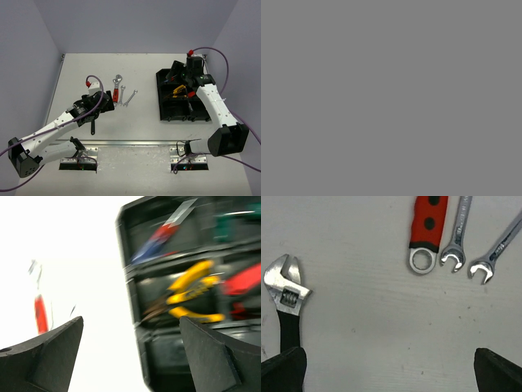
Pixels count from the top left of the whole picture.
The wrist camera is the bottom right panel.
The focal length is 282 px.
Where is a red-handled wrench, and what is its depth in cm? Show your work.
Pixel: (429, 204)
Endpoints: (414, 207), (446, 213)
Apparent size = √((446 - 414)² + (213 - 207)²) = 33 px
True size ≈ 3.5 cm
Depth = focal length × true size / apparent size = 282 × 3.5 / 33 = 29.9 cm
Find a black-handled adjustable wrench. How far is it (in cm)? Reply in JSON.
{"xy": [287, 293], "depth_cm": 28.7}
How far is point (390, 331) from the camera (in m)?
0.313
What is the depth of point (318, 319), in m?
0.302
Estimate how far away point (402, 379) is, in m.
0.316
